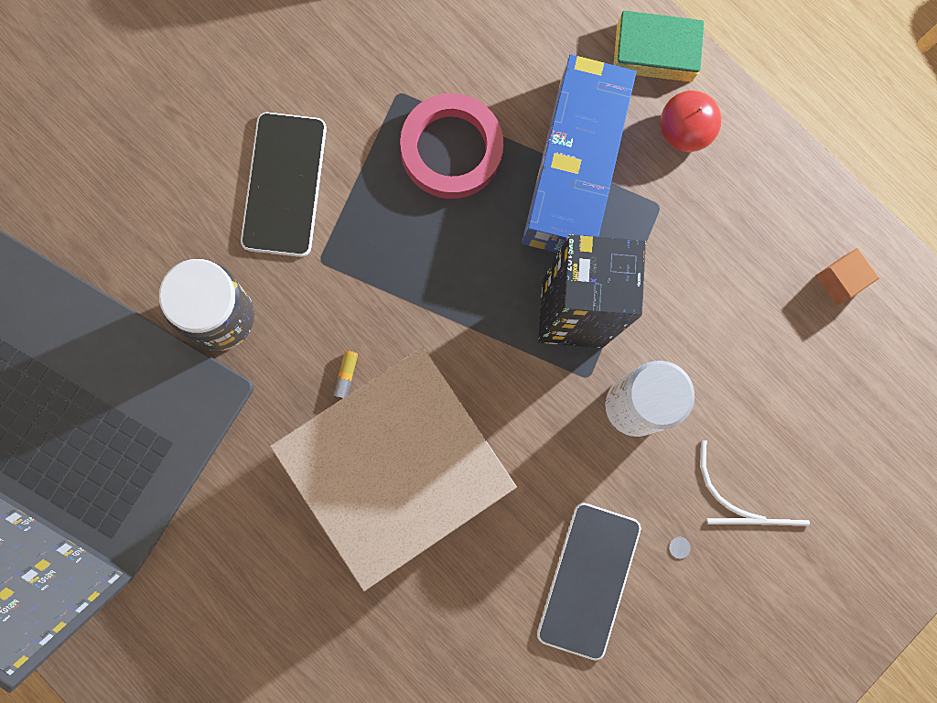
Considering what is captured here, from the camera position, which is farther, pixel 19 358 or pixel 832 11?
pixel 832 11

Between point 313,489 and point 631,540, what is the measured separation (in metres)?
0.338

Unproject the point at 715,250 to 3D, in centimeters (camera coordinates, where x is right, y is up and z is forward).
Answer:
(27.1, 11.1, 115.4)

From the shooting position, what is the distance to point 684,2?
6.965ft

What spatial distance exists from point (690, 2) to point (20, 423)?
1.589 m

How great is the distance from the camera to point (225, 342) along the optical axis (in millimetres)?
1069

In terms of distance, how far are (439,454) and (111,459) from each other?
1.127 ft

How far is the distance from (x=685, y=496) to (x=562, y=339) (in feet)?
0.702

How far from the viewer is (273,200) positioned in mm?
1129

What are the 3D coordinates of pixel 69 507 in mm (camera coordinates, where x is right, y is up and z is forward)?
(-406, -159, 1069)

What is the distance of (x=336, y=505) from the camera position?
1.005m

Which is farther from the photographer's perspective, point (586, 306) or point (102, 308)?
point (102, 308)

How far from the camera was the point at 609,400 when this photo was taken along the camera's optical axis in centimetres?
109.4

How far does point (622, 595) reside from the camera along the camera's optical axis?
3.596ft

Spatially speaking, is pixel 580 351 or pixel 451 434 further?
pixel 580 351

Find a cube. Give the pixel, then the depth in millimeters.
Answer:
(847, 276), 1116 millimeters

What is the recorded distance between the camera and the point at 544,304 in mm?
1094

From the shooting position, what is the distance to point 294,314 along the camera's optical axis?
1.121 metres
